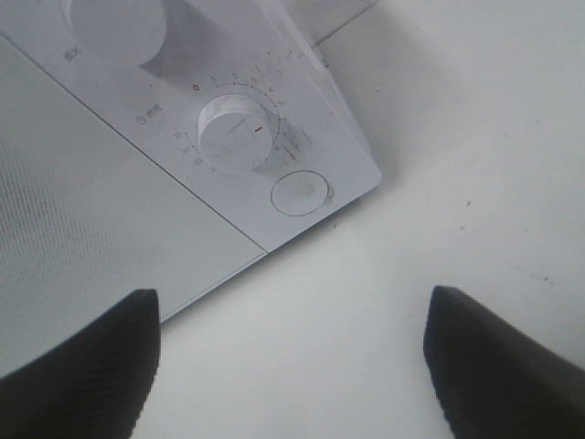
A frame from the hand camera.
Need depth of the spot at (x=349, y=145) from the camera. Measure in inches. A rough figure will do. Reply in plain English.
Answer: In this image, the depth of the spot at (x=349, y=145) is roughly 10 inches.
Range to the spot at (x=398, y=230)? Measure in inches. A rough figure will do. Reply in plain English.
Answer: The spot at (x=398, y=230) lies at roughly 11 inches from the camera.
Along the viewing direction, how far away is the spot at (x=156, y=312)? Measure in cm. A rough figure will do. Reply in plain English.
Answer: From the lens, the spot at (x=156, y=312) is about 12 centimeters away.
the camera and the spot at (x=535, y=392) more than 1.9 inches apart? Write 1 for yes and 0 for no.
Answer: 1
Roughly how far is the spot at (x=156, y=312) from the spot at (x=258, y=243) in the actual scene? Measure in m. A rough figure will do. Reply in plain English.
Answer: The actual distance between the spot at (x=156, y=312) and the spot at (x=258, y=243) is close to 0.18 meters.
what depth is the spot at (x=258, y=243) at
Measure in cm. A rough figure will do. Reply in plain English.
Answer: Seen from the camera, the spot at (x=258, y=243) lies at a depth of 30 centimeters.
